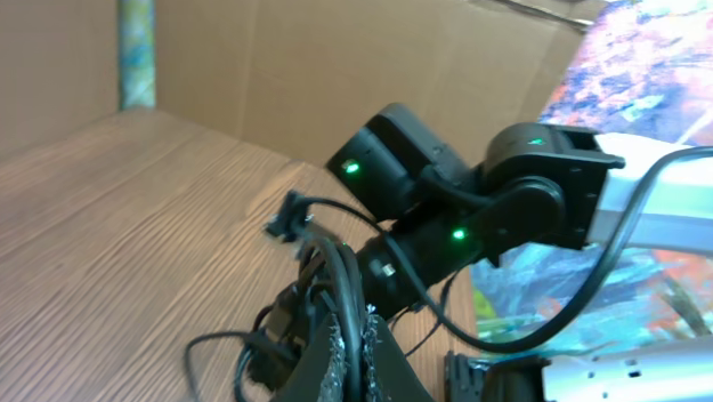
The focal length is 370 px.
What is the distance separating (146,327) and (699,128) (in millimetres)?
982

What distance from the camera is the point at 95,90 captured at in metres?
0.728

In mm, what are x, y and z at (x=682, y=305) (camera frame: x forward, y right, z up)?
(887, 796, -255)

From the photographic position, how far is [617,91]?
27.29 inches

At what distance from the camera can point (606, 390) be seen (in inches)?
10.84

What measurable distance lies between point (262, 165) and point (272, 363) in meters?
0.575

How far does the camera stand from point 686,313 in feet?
2.934

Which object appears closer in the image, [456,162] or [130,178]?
[456,162]

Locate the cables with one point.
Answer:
(350,308)

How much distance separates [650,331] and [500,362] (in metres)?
0.887

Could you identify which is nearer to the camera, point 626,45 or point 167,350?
point 167,350

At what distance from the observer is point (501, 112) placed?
0.725m

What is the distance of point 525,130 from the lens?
0.802ft

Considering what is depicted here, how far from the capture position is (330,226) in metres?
0.698

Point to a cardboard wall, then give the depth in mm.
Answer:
(280, 63), 766 mm

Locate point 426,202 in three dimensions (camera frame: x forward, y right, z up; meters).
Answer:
(0.261, 0.049, -0.001)

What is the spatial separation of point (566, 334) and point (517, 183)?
1019 mm

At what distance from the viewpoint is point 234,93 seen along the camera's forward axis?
32.17 inches

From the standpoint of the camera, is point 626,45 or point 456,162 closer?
point 456,162
